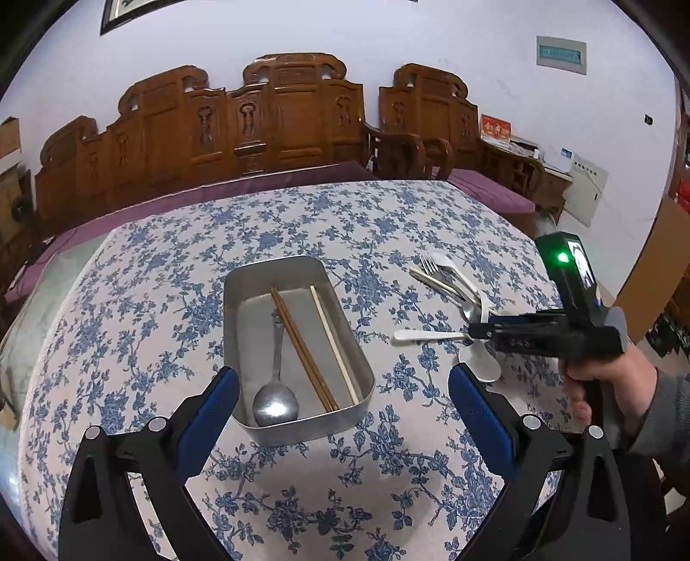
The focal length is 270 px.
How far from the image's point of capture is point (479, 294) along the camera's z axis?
1.172 feet

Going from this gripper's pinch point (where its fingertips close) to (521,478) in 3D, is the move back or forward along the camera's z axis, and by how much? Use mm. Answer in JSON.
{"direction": "back", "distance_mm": 87}

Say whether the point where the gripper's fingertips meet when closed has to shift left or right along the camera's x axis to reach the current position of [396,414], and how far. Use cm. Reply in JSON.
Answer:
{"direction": "right", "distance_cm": 5.0}

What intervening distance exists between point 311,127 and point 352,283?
112.4 cm

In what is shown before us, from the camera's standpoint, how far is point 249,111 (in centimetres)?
100.9

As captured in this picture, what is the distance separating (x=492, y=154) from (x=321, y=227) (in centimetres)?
143.2

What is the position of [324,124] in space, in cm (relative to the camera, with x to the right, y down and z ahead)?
(-10.0, -85.5, 114.4)

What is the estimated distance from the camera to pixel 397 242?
1.546 ft

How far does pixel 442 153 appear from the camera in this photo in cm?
84.1

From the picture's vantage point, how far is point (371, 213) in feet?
1.84

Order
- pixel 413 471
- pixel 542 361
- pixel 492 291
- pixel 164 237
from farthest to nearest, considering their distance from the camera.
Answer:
pixel 164 237 → pixel 492 291 → pixel 542 361 → pixel 413 471

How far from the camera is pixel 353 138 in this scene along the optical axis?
3.979 ft

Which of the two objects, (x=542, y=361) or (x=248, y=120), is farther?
(x=248, y=120)

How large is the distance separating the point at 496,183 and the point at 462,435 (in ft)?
4.76

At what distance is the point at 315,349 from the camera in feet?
0.95

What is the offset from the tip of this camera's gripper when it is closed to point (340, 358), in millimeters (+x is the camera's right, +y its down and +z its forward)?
(-5, 35, 151)

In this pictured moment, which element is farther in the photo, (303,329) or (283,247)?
(283,247)

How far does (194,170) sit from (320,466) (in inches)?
52.80

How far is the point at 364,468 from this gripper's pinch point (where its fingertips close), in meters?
0.13

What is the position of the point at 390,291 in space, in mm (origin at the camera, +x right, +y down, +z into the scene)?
(64, -4, 371)

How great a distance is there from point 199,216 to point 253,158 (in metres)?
0.74

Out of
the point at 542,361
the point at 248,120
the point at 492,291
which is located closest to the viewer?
the point at 542,361

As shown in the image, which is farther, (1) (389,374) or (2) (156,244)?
(2) (156,244)

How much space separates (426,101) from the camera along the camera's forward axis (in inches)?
46.85

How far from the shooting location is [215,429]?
3.30 inches

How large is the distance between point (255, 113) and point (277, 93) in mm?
150

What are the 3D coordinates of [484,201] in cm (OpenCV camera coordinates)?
(59.0, -38.8, 96.1)
